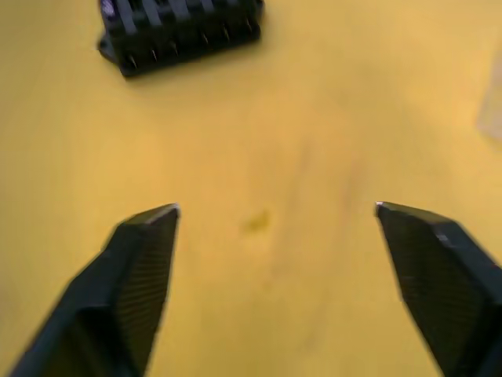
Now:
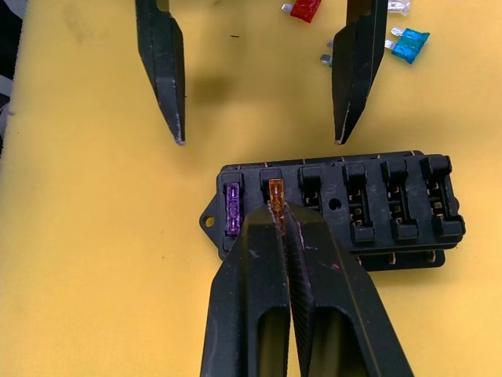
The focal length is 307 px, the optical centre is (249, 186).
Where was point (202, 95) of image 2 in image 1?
out of view
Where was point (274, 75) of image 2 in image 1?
out of view
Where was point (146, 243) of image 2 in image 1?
[66, 87]
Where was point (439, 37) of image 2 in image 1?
out of view
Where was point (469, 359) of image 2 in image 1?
[293, 100]
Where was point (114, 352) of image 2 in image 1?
[56, 157]
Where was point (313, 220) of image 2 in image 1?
on the gripper
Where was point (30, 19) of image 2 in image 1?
out of view
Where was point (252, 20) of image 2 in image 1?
out of view
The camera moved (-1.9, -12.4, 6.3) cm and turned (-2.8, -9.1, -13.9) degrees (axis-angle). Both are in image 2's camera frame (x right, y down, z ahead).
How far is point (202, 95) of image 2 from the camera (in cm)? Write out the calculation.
In image 1: out of view, so can't triangulate
Estimated depth ≈ 16.2 cm
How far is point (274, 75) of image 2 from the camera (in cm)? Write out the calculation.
In image 1: out of view, so can't triangulate
Estimated depth ≈ 16.3 cm
